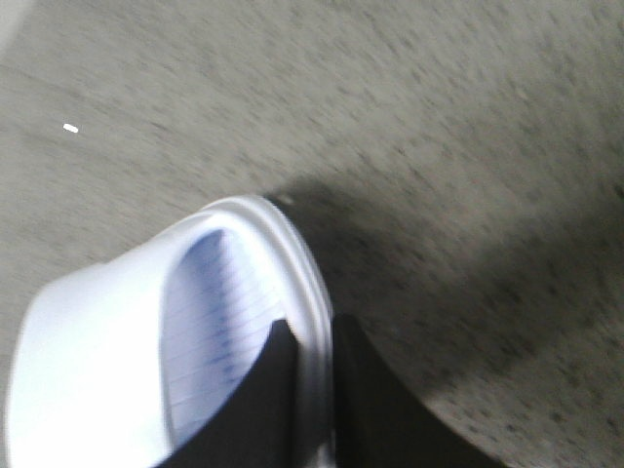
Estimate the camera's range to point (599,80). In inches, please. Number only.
6.0
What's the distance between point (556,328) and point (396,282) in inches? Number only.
2.2
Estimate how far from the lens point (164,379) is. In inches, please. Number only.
4.8
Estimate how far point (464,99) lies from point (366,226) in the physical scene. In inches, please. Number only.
2.4
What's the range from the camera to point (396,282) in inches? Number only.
7.2
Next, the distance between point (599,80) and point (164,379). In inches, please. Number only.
6.2
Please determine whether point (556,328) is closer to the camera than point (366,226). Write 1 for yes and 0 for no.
1
